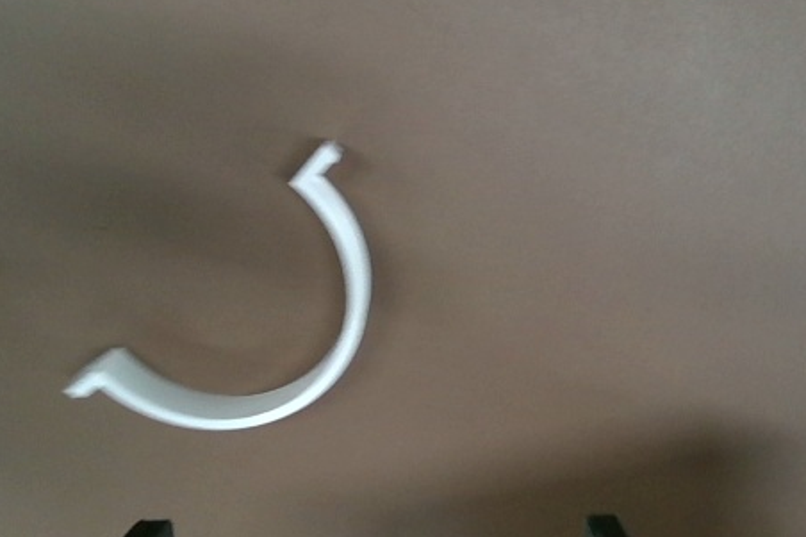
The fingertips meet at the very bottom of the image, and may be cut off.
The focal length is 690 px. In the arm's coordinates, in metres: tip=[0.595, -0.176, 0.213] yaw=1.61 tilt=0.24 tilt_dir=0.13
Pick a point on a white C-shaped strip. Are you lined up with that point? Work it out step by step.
White C-shaped strip: pixel (118, 373)
Spot straight below the gripper: (397, 258)
Gap right in the image ~ -0.152 m
Gap up in the image ~ -0.057 m
Image right, in the arm's axes = (cos(yaw), sin(yaw)) = (cos(1.61), sin(1.61)) = (-0.039, 0.999)
Image up, in the arm's axes = (-sin(yaw), cos(yaw)) = (-0.999, -0.039)
Move = gap right * image right + gap up * image up = -0.152 * (-0.039, 0.999) + (-0.057) * (-0.999, -0.039) = (0.063, -0.150) m
Goal = tip + move = (0.595, -0.176) + (0.063, -0.150) = (0.658, -0.326) m
Distance to move = sqrt(0.063**2 + (-0.150)**2) = 0.163 m
Lined up (within 0.02 m)? 0.163 >= 0.02, so no
